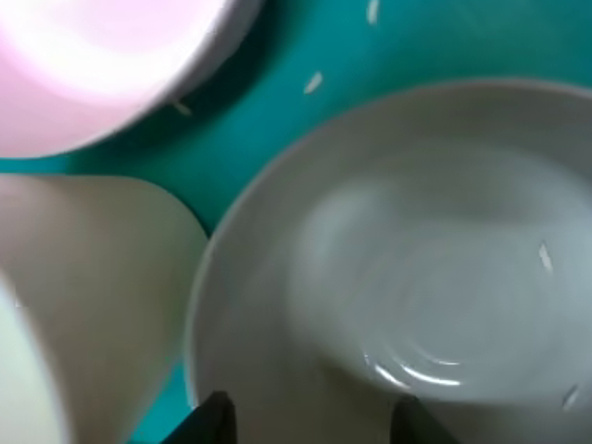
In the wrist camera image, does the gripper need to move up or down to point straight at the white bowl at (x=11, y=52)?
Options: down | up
up
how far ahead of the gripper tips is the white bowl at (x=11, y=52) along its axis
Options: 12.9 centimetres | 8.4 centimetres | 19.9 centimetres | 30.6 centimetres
8.4 centimetres
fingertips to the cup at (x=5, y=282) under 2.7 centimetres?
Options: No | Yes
No
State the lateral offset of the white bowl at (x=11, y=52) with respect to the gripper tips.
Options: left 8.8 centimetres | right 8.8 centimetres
left 8.8 centimetres
